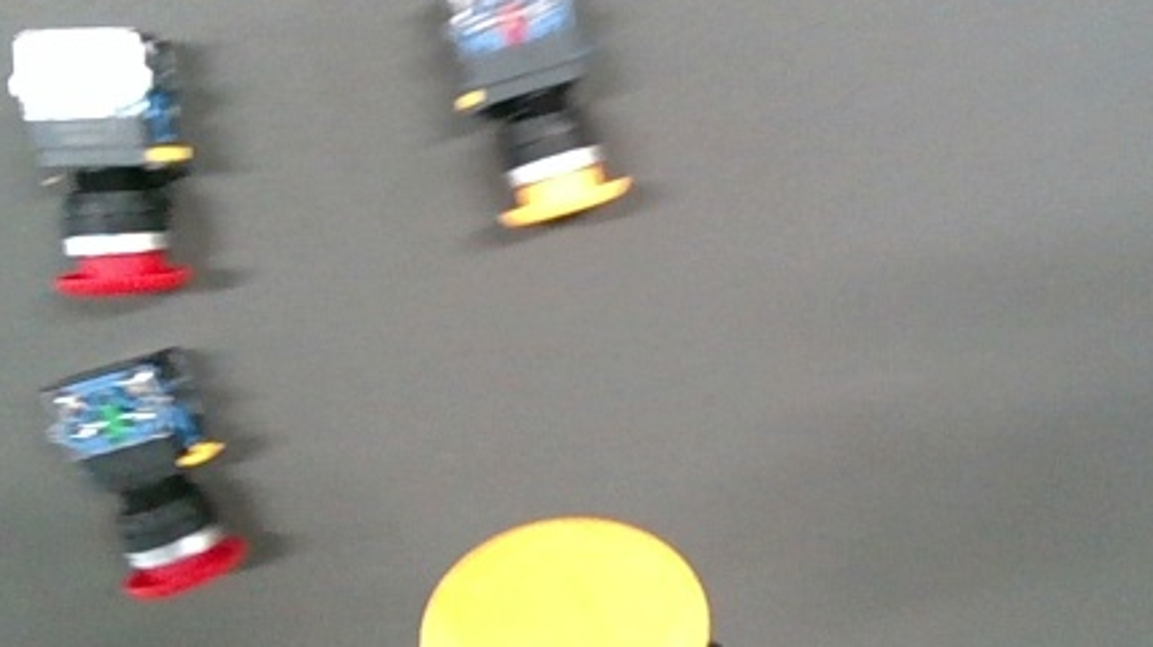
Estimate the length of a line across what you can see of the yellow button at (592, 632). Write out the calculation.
Real size ~ 3.8 cm
Edges: (420, 632), (708, 632)
Size in pixels = 708 - 420 = 288 px
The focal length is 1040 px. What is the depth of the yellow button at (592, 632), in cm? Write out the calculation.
Distance from the camera = focal length * real size / size in pixels = 1040 * 3.8 / 288 = 13.7 cm
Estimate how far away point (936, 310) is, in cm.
37.0
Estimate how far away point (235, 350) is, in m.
0.348
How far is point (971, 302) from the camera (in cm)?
37.0
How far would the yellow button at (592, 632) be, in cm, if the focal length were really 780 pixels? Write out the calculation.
Distance from the camera = focal length * real size / size in pixels = 780 * 3.8 / 288 = 10.3 cm
